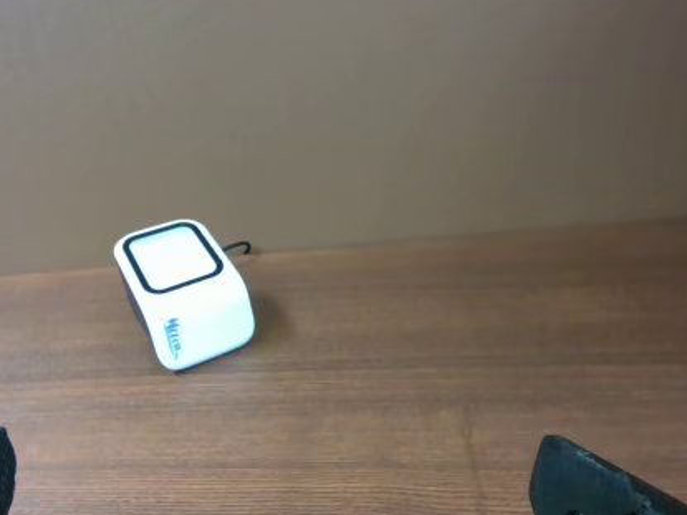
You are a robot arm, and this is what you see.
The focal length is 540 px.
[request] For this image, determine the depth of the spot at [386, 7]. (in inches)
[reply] 20.8 in
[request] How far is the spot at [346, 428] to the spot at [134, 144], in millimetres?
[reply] 398 mm
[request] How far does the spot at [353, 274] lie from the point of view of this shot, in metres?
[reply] 0.574 m
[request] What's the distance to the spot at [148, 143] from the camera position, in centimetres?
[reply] 57.7 cm
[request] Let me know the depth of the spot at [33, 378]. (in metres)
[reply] 0.436 m
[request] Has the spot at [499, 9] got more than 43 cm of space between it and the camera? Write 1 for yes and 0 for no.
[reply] 1
